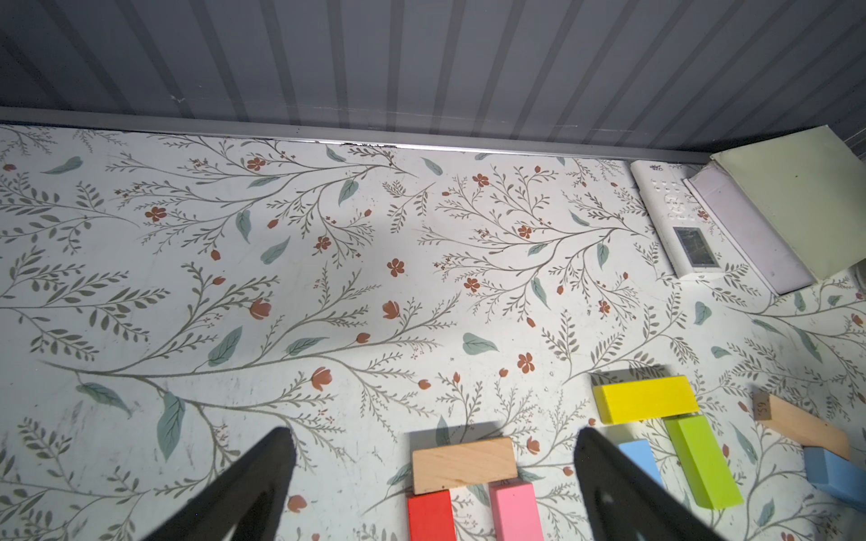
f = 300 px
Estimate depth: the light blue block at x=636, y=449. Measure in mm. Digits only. 241
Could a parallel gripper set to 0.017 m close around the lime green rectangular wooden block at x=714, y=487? No
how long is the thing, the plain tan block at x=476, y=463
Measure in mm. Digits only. 74
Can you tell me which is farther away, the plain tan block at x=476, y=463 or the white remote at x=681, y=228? white remote
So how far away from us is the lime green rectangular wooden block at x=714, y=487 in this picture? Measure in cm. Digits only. 24.0
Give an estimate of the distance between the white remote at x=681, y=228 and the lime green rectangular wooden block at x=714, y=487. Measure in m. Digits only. 0.245
